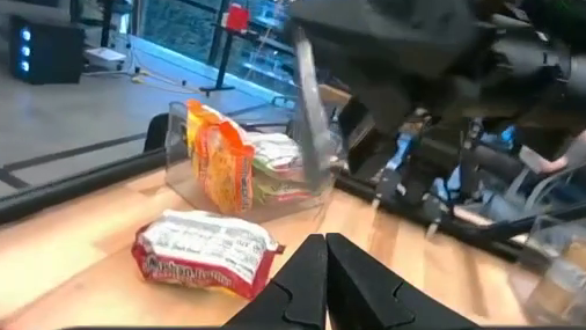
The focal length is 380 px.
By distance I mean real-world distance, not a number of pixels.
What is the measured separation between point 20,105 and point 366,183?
112.45 inches

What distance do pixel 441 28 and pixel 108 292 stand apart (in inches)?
12.33

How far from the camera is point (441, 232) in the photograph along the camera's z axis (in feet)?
2.156

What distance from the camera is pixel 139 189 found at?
482 mm

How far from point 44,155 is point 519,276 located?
94.02 inches

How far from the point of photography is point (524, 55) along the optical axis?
19.5 centimetres

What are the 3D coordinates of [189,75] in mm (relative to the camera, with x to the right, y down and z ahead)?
(-1234, -1057, 4531)

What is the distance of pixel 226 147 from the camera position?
1.425ft

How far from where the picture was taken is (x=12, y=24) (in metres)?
3.027

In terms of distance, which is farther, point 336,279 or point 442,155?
point 442,155

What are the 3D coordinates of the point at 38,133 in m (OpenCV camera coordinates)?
(-1.594, -0.195, 2.355)

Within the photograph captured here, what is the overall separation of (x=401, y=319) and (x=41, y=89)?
3668mm

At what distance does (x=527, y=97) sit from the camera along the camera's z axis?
0.206 m

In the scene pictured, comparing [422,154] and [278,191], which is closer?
[278,191]

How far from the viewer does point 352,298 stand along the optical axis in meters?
0.074

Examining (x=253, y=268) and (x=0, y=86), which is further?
(x=0, y=86)

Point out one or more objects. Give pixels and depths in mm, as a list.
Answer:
- red-and-white food packet (204, 253): 319 mm

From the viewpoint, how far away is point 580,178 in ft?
9.564
